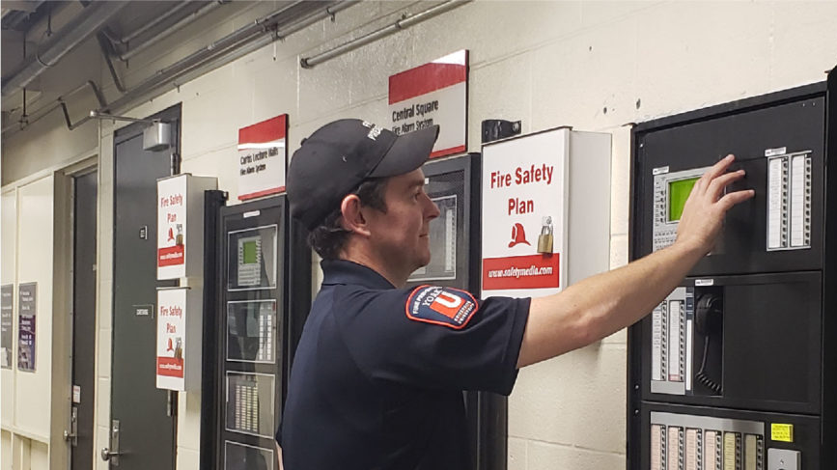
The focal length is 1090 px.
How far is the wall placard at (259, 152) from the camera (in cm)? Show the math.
Endpoints: (263, 120), (262, 197)
Real size ≈ 28.2 cm
Size in the image = √((263 - 262)² + (197 - 120)²) = 77 px
Depth = focal length · real size / size in the image = 1090 · 28.2 / 77 = 399.2 cm
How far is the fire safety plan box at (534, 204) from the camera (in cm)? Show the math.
Endpoints: (545, 130), (545, 294)
Real size ≈ 37.5 cm
Size in the image = 294 - 130 = 164 px
Depth = focal length · real size / size in the image = 1090 · 37.5 / 164 = 249.2 cm
